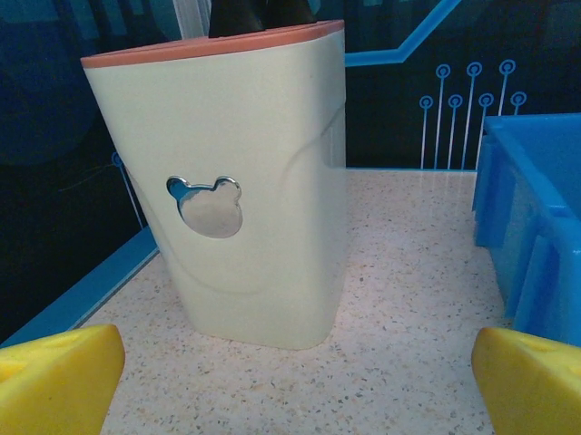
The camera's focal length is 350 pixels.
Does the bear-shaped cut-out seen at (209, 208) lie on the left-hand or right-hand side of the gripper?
left
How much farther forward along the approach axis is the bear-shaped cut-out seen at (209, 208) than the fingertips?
11.5 centimetres
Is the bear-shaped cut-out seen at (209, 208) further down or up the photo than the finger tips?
up
